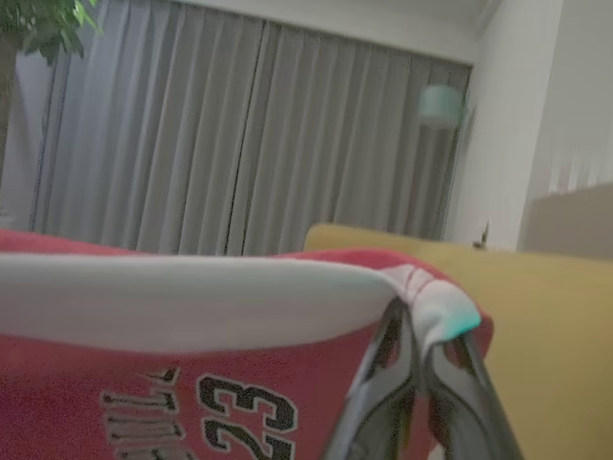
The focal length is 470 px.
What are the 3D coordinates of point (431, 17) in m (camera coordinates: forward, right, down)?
(3.508, 0.921, -1.578)

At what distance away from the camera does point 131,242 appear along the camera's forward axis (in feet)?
12.177

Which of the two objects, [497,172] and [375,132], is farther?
[375,132]

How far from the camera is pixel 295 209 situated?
12.143 ft

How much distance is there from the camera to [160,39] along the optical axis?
3833mm

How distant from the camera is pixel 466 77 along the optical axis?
3562mm

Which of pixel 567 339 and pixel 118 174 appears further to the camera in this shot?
pixel 118 174

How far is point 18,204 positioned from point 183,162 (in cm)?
111.7

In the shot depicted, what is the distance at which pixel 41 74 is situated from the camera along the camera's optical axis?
149.98 inches

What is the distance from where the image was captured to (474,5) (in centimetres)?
319.1

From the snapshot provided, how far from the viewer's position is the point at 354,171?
3657 millimetres

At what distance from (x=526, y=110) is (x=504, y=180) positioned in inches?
12.16

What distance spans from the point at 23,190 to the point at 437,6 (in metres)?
3.172

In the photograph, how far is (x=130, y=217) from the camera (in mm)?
3841

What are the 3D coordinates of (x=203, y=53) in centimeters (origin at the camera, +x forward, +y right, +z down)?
(379.8, -71.7, -127.3)

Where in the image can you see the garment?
[46,425]

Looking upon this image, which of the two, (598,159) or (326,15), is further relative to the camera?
(326,15)

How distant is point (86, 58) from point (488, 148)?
299.3 cm
